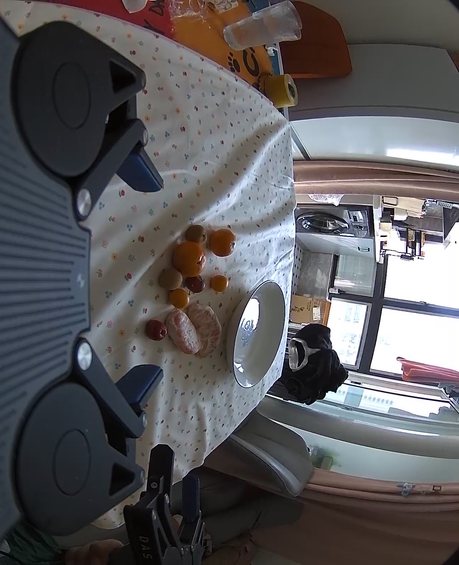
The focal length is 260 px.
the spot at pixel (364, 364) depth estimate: 2.46 metres.
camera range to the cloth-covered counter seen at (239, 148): 0.40 metres.
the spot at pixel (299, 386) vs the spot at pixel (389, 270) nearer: The spot at pixel (299, 386).
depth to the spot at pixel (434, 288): 2.20 metres.
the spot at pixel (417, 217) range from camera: 2.24 metres.
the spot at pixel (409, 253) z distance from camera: 2.30 metres.
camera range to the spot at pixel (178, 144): 0.29 metres.
